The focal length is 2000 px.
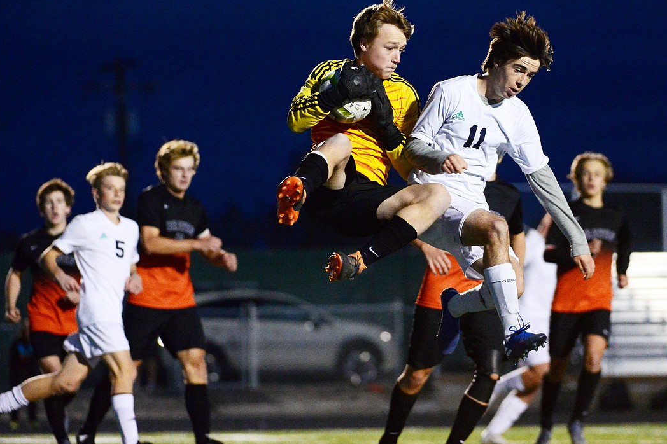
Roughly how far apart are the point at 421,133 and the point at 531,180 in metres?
0.89

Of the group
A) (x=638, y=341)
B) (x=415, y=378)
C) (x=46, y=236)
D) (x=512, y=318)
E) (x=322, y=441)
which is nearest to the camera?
(x=512, y=318)

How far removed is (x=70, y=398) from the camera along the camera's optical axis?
55.3ft

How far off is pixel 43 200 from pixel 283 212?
683 cm

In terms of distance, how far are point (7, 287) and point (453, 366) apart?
21.9 m

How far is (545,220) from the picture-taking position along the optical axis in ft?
61.7

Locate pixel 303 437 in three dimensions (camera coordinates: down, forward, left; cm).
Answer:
(240, 2225, 34)

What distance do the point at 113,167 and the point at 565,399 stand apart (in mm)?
17516

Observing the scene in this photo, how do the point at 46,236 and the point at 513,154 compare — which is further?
the point at 46,236

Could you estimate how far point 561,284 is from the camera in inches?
704

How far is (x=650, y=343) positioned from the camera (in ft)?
109

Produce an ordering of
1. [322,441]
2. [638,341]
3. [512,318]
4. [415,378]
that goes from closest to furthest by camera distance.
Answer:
1. [512,318]
2. [415,378]
3. [322,441]
4. [638,341]

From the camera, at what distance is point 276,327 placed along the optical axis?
35190 mm

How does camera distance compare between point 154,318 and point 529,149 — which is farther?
point 154,318

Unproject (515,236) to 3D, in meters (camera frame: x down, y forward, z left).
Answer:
(0.10, 14.31, -1.30)

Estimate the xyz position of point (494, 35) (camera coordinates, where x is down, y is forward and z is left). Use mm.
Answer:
(-1106, 11896, -954)

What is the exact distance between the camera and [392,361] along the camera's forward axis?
3544cm

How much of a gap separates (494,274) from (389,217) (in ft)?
2.33

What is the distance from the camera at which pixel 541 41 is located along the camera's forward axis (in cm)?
1150

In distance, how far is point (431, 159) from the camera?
36.3ft

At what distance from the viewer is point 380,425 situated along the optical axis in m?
26.5

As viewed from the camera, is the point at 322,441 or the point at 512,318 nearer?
the point at 512,318

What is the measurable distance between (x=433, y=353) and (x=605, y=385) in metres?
18.8
